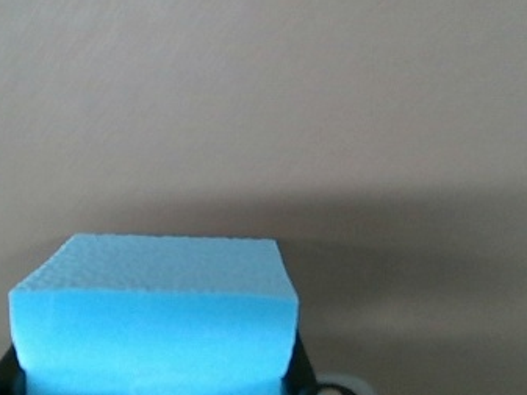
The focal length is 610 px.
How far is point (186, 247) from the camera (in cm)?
16.3
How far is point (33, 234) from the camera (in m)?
0.184
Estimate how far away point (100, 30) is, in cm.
18.4
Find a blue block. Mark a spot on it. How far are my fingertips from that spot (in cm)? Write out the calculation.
Where the fingertips would meet: pixel (167, 341), depth ≈ 16.4 cm
Blue block: pixel (152, 341), depth ≈ 12.3 cm
Ahead = object depth − fingertip depth = 12.3 − 16.4 = -4.1 cm
Right of the fingertips ≈ 0.0 cm
Down from the fingertips ≈ -1.5 cm
Distance = √(ahead² + right² + down²) = √((-4.1)² + 0.0² + (-1.5)²) = 4.4 cm
